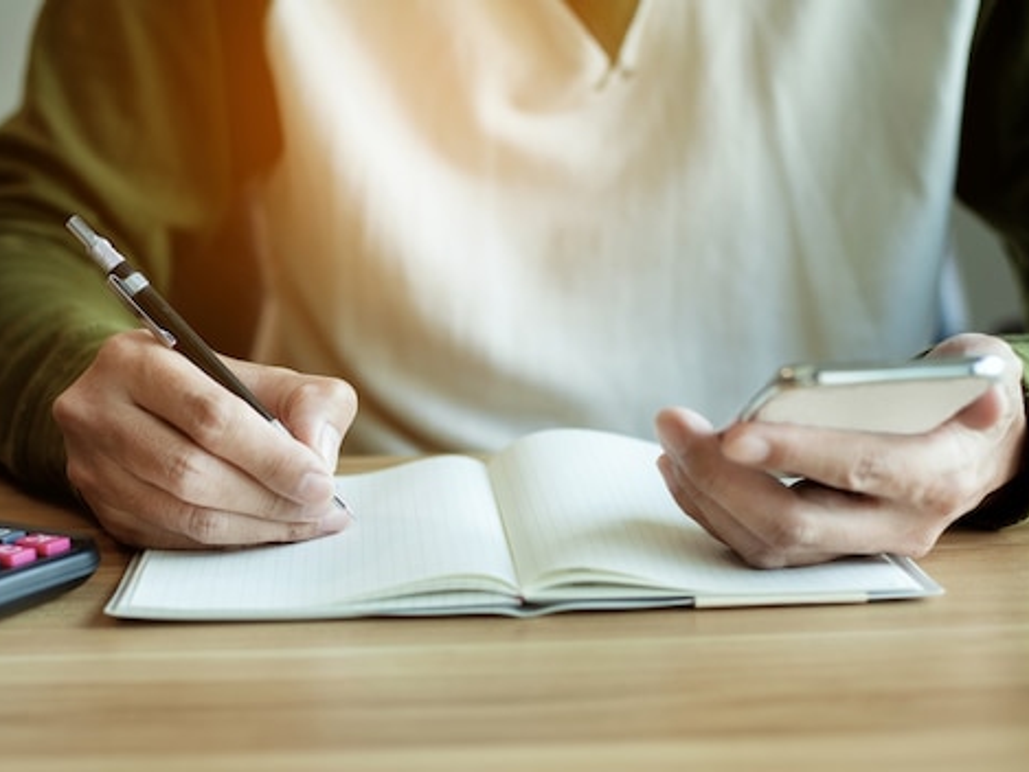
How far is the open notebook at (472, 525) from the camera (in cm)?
60.8
